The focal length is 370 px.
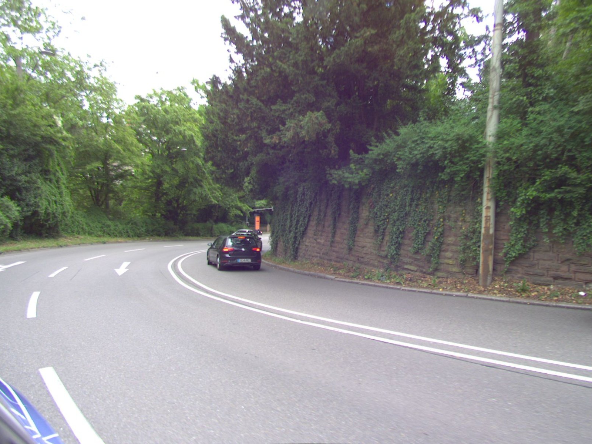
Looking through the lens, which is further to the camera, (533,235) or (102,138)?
(102,138)

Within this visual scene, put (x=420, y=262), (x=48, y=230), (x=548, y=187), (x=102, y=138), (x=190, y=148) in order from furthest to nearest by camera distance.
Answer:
(x=190, y=148)
(x=102, y=138)
(x=48, y=230)
(x=420, y=262)
(x=548, y=187)

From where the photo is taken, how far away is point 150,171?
3586 cm

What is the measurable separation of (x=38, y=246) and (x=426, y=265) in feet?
70.7

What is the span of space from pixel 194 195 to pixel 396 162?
101ft

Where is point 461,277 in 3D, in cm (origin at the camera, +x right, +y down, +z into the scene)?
(436, 142, 948)

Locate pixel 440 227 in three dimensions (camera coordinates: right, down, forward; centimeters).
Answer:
(401, 15, 1004)

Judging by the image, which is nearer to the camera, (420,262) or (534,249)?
(534,249)

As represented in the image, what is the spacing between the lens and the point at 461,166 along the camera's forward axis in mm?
9421

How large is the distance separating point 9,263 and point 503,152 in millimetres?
17757

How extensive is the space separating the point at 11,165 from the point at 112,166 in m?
10.4

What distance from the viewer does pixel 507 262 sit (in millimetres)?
8780

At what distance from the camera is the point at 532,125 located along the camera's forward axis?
9164 millimetres

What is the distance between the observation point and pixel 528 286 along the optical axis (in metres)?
8.14

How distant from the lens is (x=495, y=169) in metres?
8.56

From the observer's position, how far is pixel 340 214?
13656 millimetres

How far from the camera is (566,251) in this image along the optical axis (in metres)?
7.96

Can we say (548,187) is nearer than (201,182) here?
Yes

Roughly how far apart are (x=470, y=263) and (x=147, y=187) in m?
37.5

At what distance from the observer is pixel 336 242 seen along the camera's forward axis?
45.0 feet

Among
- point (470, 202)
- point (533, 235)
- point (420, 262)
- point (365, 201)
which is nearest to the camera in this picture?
point (533, 235)

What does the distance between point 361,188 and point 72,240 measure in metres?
23.1

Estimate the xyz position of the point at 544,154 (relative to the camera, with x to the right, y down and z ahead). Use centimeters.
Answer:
(518, -138, 745)
